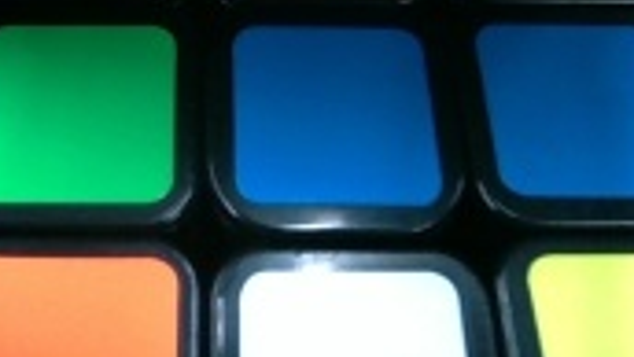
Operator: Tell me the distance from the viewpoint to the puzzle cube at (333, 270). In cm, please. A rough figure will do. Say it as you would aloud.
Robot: Seven centimetres
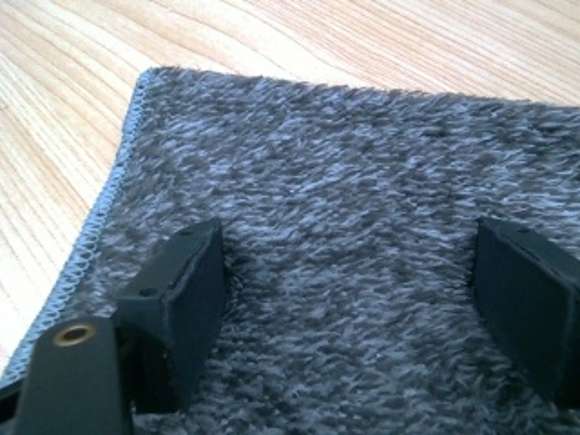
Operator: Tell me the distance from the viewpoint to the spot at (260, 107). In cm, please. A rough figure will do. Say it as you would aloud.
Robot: Thirteen centimetres
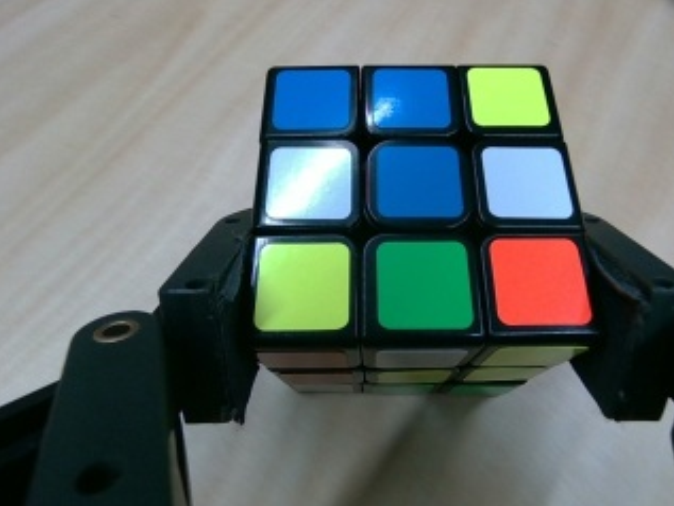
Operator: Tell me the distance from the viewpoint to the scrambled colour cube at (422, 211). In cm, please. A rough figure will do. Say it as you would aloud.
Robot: Eight centimetres
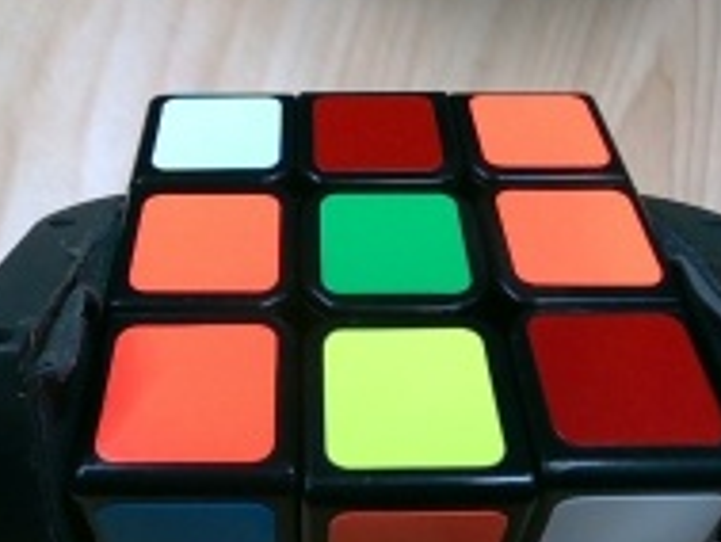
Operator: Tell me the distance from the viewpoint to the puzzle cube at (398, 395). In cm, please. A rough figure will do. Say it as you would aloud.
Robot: Eight centimetres
